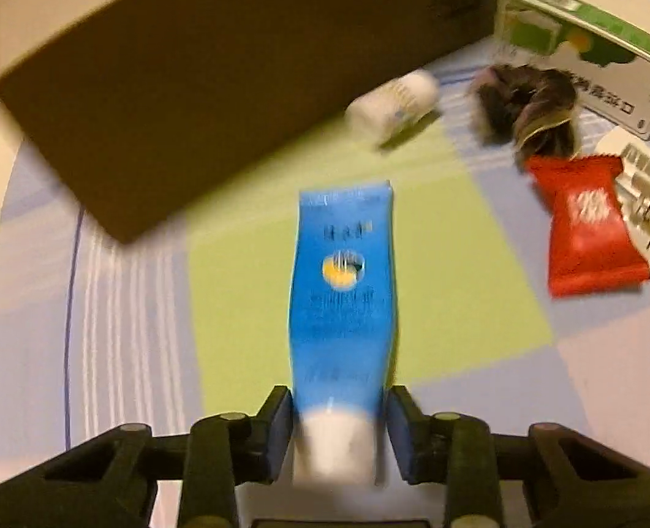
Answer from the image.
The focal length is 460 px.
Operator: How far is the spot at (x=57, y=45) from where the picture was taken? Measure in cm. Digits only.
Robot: 13.3
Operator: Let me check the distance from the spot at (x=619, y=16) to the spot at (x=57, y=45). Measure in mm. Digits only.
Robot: 409
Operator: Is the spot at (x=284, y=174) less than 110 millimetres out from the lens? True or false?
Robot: false
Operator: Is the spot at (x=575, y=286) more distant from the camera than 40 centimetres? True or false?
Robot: false
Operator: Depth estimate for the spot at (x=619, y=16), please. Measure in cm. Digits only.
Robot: 29.3
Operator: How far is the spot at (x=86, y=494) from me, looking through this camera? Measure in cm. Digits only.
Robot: 6.1
